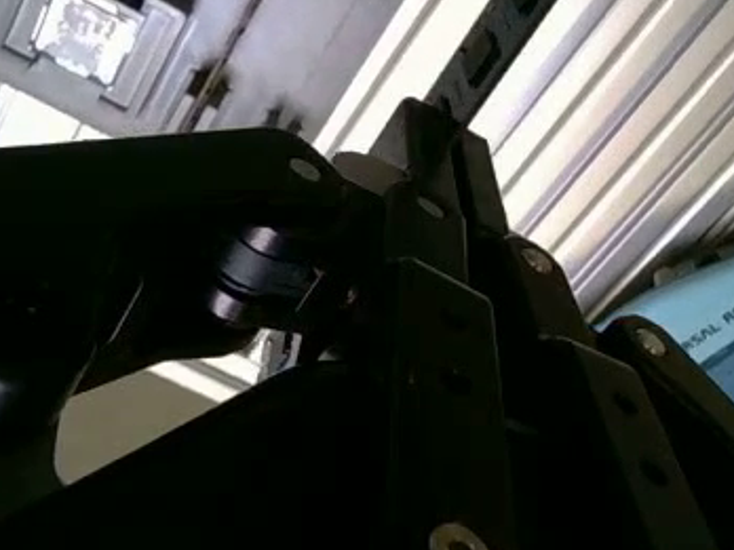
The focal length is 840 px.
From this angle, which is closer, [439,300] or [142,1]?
[439,300]

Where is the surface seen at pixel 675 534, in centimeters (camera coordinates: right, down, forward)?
(2.7, 2.2, 7.3)

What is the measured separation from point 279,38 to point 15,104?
124 mm

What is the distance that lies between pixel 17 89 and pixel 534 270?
30.9 centimetres

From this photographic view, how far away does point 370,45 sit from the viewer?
0.34 meters

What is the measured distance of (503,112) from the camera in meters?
0.36

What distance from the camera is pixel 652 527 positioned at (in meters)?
0.07

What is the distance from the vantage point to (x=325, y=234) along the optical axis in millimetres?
107

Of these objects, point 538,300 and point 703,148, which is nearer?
point 538,300

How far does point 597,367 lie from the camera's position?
94 mm

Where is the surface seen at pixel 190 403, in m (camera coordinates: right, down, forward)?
(-0.096, 0.069, 0.468)

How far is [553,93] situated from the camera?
0.36 metres

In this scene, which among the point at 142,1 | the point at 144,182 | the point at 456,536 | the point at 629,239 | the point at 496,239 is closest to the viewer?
the point at 456,536

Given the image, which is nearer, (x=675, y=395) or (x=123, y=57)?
(x=675, y=395)

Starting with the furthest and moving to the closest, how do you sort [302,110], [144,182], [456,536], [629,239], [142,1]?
[629,239]
[302,110]
[142,1]
[144,182]
[456,536]

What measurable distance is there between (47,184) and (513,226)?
32.8cm

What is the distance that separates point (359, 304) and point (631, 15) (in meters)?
0.28

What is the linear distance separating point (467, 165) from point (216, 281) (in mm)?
52

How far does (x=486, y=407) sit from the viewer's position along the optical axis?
0.264ft

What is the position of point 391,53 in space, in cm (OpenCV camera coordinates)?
(1.0, -9.5, 35.1)

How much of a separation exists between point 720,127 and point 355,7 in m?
0.17

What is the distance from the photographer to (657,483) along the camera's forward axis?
3.15 inches

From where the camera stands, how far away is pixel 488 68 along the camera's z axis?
0.14 m
